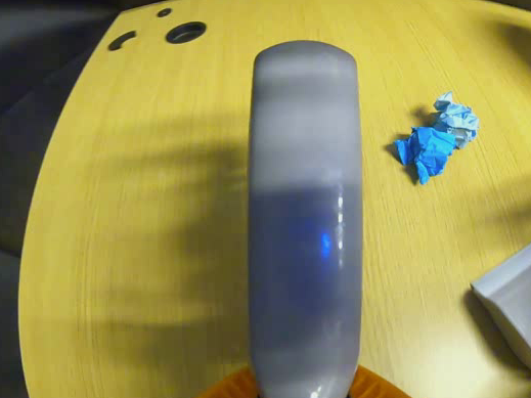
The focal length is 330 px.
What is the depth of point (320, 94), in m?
0.109
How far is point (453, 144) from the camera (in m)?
0.240
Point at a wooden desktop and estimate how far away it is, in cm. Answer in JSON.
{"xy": [141, 250], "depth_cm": 22.9}
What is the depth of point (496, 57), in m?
0.327
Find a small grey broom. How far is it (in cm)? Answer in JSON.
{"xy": [303, 229], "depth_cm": 10.1}
